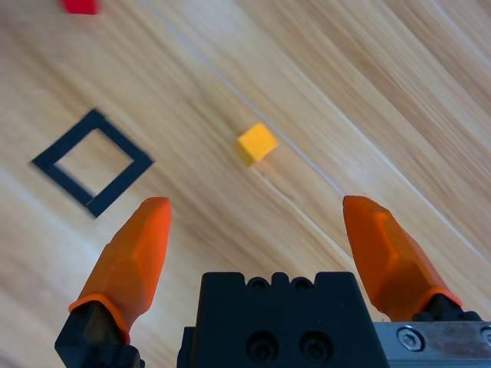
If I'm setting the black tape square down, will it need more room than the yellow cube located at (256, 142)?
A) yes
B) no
A
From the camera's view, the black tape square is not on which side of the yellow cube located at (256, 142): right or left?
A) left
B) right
B
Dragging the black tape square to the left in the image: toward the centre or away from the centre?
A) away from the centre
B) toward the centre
A
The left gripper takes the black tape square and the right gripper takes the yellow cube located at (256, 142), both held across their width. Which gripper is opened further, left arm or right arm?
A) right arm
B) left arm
B
